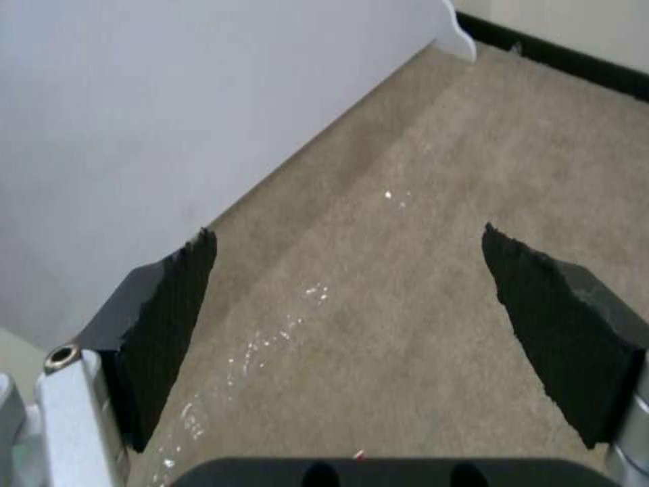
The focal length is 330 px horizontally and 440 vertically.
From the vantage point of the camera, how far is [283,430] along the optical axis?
0.436 meters

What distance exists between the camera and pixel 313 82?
0.687 metres

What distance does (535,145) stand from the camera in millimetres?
762

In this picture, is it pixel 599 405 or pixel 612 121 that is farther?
pixel 612 121

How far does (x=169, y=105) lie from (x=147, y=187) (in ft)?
0.329

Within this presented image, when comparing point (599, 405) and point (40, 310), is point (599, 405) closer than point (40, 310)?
Yes

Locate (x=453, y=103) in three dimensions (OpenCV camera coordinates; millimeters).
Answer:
(336, -272, 866)

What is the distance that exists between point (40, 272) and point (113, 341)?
1.601ft

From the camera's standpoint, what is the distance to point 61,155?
40.0 centimetres

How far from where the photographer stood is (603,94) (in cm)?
87.6

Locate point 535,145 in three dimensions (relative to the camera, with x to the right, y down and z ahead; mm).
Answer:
(488, -165, 762)

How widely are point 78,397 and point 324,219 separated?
584 mm

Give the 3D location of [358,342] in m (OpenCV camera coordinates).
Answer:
(0.051, 0.117, 0.504)

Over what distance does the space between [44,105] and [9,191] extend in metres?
0.088

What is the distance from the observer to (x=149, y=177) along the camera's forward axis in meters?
0.496

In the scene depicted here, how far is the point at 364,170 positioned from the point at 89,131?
19.41 inches

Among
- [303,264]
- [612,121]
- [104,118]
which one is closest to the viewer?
[104,118]

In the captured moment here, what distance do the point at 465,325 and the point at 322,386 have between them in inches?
9.34

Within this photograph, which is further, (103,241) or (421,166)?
(421,166)

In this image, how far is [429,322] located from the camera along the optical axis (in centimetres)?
52.1

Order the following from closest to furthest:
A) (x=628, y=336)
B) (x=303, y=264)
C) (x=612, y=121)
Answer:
(x=628, y=336), (x=303, y=264), (x=612, y=121)

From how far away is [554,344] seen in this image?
93mm

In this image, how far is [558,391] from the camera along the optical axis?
0.092 m
